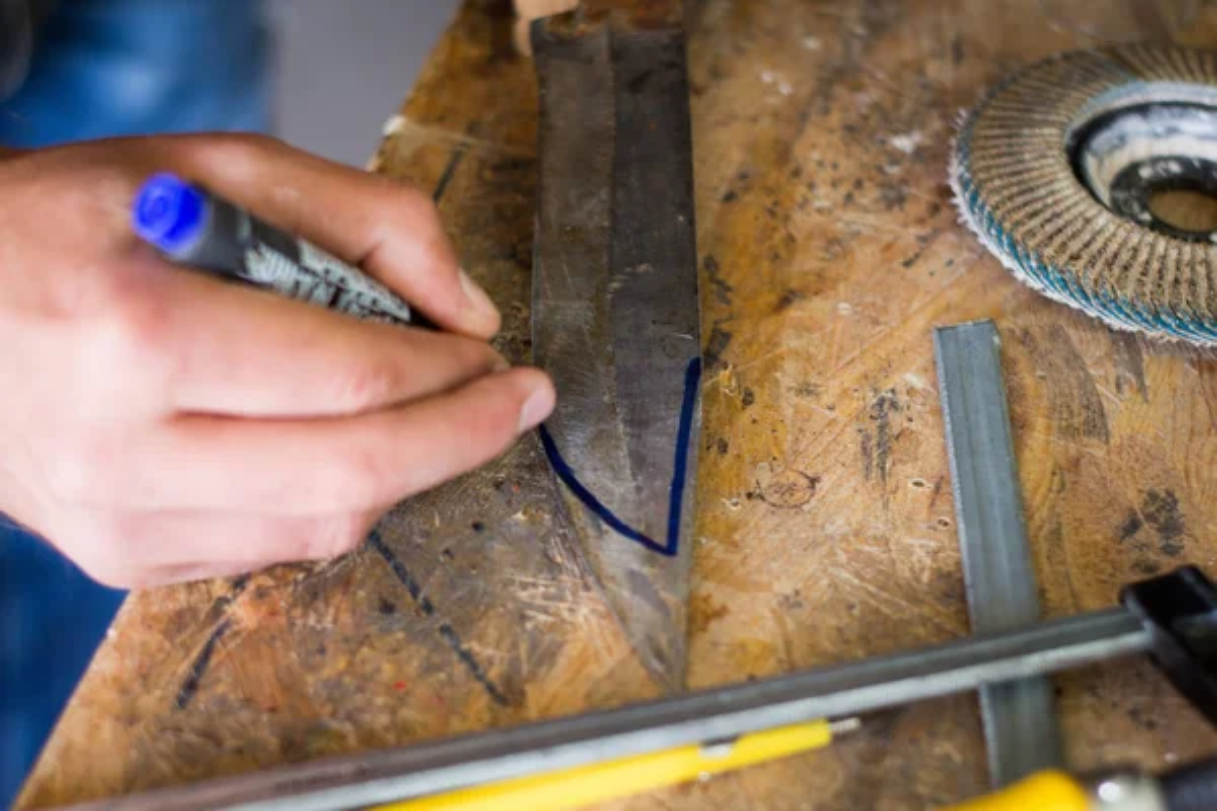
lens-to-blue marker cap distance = 29.6 cm
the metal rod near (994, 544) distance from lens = 36.0 cm
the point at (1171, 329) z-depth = 38.7 cm
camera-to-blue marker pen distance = 31.0 cm
